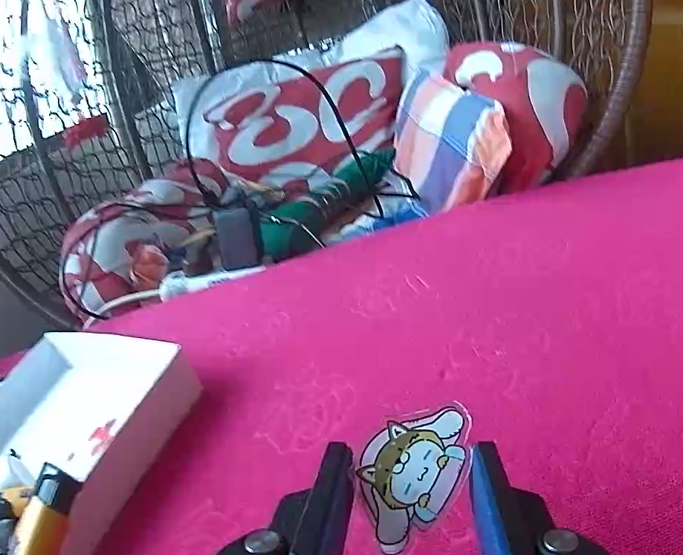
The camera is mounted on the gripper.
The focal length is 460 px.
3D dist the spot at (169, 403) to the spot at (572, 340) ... 0.250 m
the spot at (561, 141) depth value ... 0.375 m
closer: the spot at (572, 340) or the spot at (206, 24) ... The spot at (572, 340)
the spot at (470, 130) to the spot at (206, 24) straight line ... 0.786 m
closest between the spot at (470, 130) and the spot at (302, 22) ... The spot at (470, 130)
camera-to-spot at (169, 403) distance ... 0.276 m
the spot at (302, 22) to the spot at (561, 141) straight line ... 0.762 m
